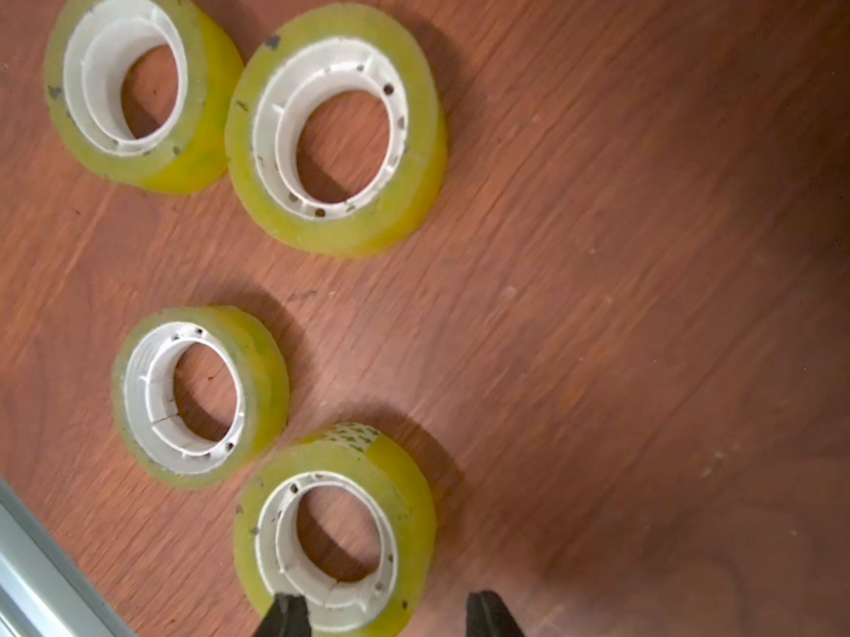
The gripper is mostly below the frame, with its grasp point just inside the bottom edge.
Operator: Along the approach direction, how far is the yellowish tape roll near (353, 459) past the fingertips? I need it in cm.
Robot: about 2.3 centimeters
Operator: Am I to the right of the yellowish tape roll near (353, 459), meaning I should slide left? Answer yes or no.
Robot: yes
